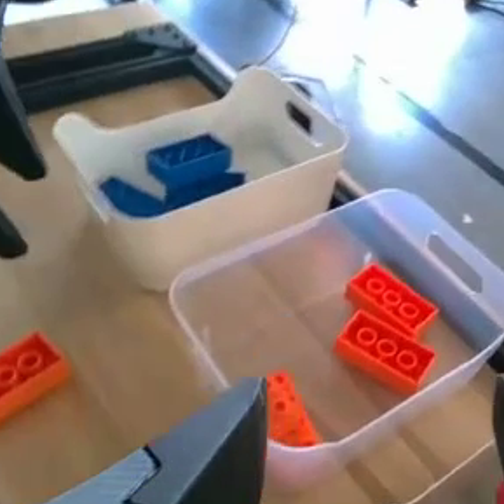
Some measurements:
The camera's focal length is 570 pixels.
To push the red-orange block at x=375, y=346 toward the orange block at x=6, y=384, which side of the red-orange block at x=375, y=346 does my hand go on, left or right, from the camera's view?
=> right
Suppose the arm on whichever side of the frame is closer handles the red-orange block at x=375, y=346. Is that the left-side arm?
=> no
